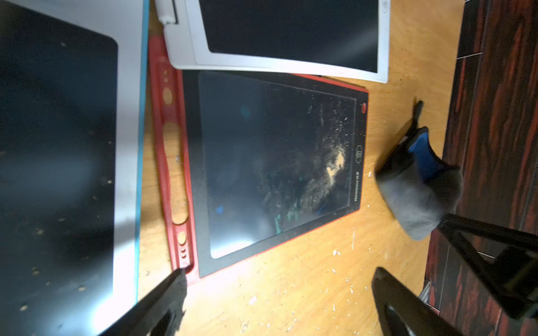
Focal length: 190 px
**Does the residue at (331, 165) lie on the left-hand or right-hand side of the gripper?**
right

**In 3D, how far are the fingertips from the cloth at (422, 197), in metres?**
0.271

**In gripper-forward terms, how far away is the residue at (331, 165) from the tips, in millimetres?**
126

